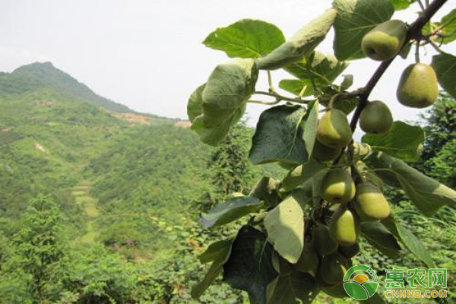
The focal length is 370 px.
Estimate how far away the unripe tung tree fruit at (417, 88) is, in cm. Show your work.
Edges: (417, 62), (417, 108)
Physical size ≈ 8.1 cm
Apparent size = 108 - 62 = 46 px
Depth = focal length * physical size / apparent size = 370 * 8.1 / 46 = 65.2 cm
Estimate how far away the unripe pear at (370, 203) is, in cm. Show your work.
Edges: (371, 183), (371, 220)
Physical size ≈ 7.4 cm
Apparent size = 220 - 183 = 37 px
Depth = focal length * physical size / apparent size = 370 * 7.4 / 37 = 74.0 cm
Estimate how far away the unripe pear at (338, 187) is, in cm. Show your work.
Edges: (338, 167), (338, 203)
Physical size ≈ 7.0 cm
Apparent size = 203 - 167 = 36 px
Depth = focal length * physical size / apparent size = 370 * 7.0 / 36 = 71.9 cm
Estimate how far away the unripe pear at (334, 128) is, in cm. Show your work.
Edges: (333, 108), (333, 147)
Physical size ≈ 7.0 cm
Apparent size = 147 - 108 = 39 px
Depth = focal length * physical size / apparent size = 370 * 7.0 / 39 = 66.4 cm
